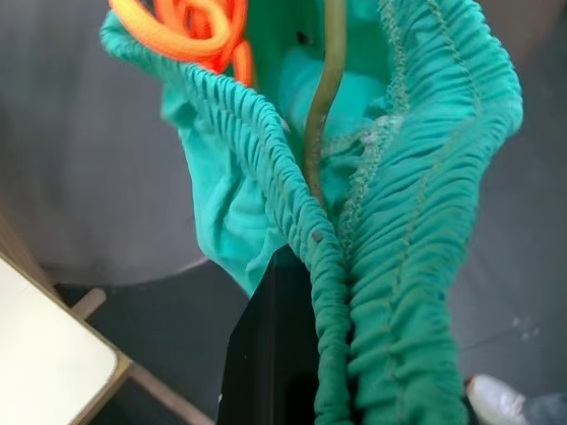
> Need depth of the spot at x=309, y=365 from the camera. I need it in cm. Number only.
6.2
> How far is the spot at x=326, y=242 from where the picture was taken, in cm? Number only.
6.9
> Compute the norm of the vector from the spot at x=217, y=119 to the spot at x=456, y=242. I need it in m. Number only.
0.061
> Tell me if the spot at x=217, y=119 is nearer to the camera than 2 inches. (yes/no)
No.
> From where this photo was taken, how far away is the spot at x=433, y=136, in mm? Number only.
79
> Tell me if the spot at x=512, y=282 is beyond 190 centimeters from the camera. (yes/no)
No.
